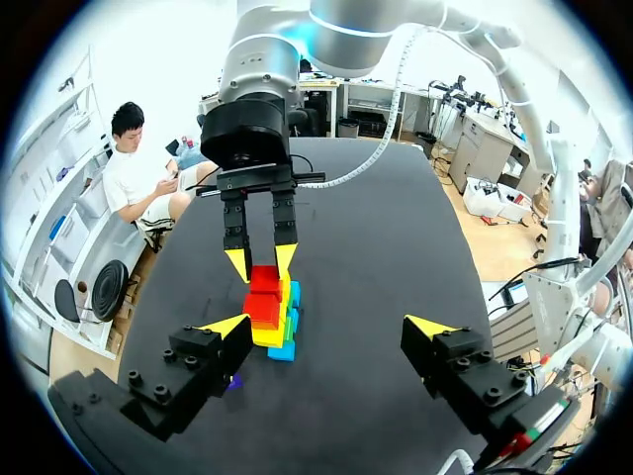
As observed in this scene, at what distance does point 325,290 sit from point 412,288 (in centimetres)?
14.7

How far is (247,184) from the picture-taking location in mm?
186

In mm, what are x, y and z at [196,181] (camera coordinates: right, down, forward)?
(-731, -341, 973)

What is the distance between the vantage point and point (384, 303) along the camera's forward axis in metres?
0.311

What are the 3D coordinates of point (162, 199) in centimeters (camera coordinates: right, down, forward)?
(-88.9, -23.3, 86.0)

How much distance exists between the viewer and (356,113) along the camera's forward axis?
2.421m

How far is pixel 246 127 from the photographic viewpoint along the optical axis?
0.385ft

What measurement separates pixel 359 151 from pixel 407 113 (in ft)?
8.255

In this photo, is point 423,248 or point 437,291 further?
point 423,248

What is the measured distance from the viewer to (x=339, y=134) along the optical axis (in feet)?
7.254

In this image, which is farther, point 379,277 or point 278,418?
point 379,277

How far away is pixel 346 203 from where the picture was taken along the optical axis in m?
0.455

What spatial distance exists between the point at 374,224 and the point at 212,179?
0.477 m

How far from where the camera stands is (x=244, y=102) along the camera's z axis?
11.6 centimetres

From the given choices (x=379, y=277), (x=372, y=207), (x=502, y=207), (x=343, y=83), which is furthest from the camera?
(x=343, y=83)

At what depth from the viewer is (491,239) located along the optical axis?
4.544 ft

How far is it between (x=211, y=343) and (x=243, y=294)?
27.9 centimetres
